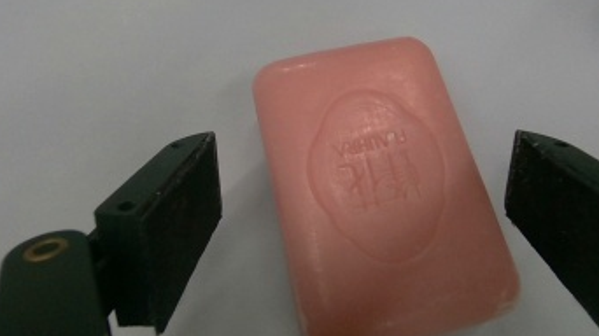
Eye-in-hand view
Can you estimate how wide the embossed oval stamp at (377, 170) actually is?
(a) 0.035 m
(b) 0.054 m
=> a
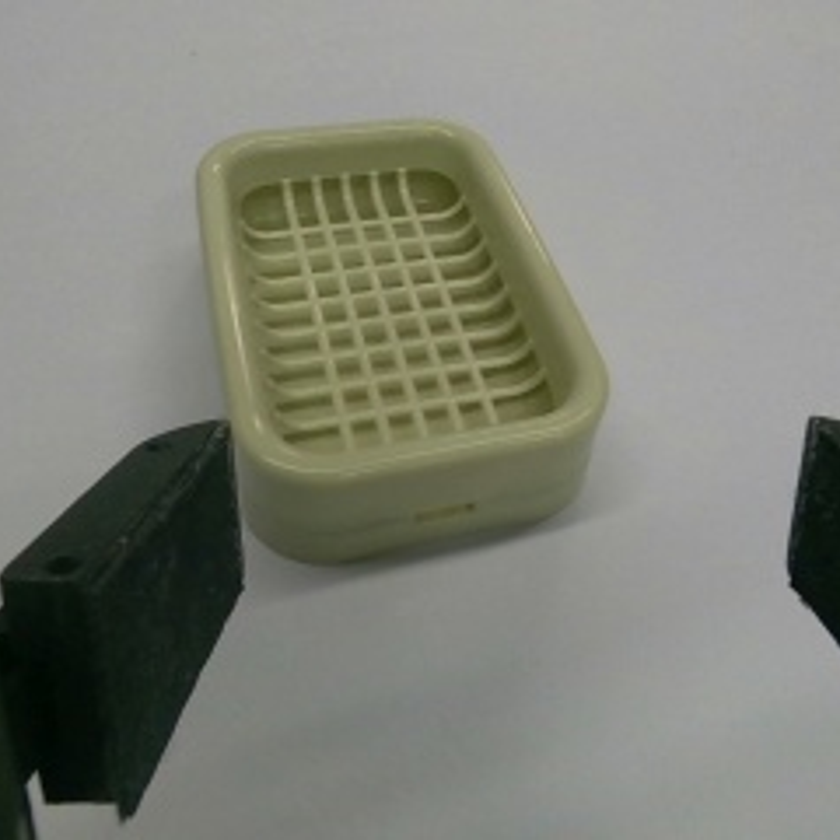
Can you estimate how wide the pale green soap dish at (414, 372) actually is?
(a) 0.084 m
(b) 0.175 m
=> a
